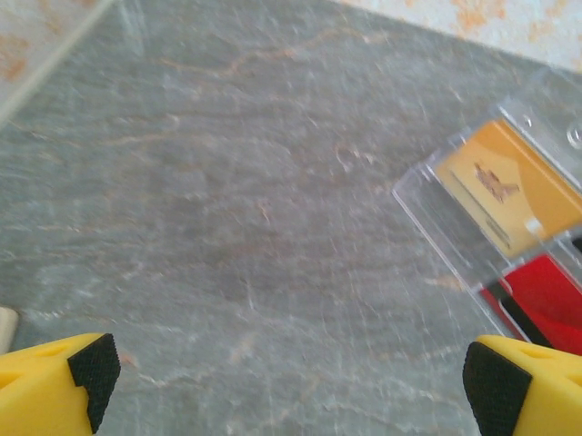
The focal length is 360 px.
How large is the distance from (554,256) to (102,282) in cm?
30.1

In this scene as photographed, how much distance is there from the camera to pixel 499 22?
1.291 feet

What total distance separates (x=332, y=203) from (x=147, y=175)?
0.15 m

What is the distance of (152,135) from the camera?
0.30 m

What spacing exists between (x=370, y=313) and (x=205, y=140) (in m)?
0.19

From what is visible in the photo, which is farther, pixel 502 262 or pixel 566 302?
pixel 502 262

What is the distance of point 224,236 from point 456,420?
0.650ft

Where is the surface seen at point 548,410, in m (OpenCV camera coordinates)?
(0.048, 0.035, 0.066)

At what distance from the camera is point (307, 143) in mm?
316

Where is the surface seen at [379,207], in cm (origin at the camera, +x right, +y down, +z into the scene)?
(7.7, -0.9, 29.4)

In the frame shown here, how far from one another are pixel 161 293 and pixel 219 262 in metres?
0.04

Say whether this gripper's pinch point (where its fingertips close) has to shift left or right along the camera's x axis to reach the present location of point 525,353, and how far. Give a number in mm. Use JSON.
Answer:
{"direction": "right", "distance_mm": 51}

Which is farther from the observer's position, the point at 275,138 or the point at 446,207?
the point at 275,138

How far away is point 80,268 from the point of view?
243 mm

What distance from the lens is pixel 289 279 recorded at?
0.26 meters

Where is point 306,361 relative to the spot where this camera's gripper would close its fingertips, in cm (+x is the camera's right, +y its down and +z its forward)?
(1.2, 5.8, 13.9)

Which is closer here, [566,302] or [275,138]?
[566,302]

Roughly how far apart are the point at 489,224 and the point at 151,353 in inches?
9.88

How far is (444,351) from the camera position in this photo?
0.25 m

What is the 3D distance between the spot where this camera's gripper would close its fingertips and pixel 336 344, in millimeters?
158

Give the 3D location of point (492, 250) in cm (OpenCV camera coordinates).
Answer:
(15.2, 2.3, 26.3)

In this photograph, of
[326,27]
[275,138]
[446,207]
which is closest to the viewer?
[446,207]

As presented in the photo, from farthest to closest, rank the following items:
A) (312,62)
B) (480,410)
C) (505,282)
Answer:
(312,62), (505,282), (480,410)

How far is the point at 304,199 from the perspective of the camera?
0.29 meters

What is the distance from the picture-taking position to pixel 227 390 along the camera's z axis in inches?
8.66

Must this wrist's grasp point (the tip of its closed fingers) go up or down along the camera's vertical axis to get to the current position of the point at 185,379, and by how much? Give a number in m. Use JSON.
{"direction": "down", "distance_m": 0.065}

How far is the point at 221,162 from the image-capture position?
0.973 feet
